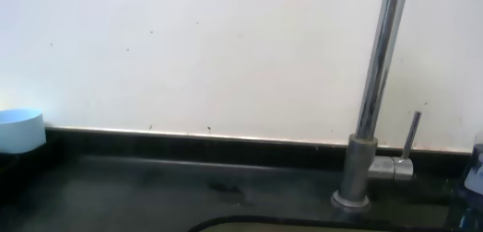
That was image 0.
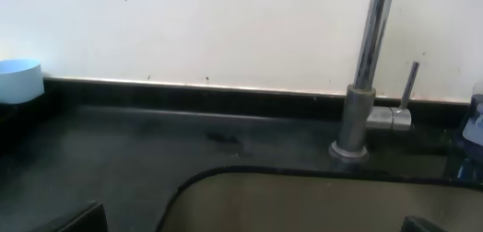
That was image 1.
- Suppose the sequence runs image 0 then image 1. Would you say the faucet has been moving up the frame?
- yes
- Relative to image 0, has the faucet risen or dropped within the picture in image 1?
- risen
